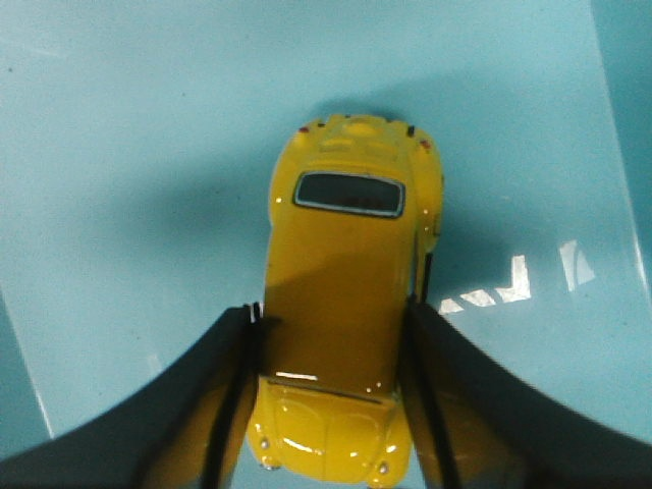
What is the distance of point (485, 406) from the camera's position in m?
0.072

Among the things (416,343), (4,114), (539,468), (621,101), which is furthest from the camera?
(4,114)

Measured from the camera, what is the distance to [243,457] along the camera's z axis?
0.179 meters

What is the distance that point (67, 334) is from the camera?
0.187 meters

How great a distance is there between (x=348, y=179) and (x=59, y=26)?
0.125 m

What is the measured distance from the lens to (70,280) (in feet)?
0.606

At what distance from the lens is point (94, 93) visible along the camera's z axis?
17.5 centimetres

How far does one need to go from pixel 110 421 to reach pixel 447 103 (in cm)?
13.4

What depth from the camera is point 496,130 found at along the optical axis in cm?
16.3

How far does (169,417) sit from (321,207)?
0.201ft

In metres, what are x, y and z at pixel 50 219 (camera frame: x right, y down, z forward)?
(-0.100, -0.001, 0.183)

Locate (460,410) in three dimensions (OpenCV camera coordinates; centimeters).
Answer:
(2.1, 3.0, 8.0)

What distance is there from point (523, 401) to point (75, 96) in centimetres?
17.0

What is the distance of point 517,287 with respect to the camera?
16.8cm

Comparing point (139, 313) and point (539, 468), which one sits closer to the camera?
point (539, 468)

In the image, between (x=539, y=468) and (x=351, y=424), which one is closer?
(x=539, y=468)

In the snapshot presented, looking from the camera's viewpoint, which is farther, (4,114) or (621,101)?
(4,114)

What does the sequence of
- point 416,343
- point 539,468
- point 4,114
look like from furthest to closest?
point 4,114 > point 416,343 > point 539,468

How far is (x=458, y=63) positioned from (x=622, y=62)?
0.155ft

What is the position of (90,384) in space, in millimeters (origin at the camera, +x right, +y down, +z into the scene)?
(-89, 61, 189)

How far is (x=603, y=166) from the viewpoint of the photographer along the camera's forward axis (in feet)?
0.527

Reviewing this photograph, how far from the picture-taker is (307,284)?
116 mm
